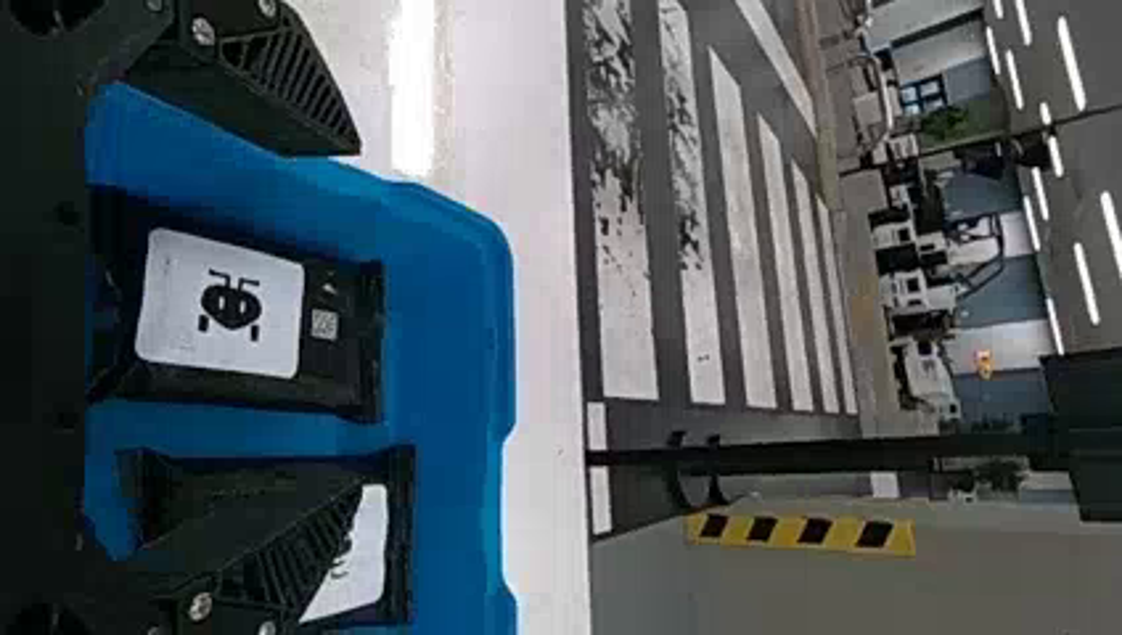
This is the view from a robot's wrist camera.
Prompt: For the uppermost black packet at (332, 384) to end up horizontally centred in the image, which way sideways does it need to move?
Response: right

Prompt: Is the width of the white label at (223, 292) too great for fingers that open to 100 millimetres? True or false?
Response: False.

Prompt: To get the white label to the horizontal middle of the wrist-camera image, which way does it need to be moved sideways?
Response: right

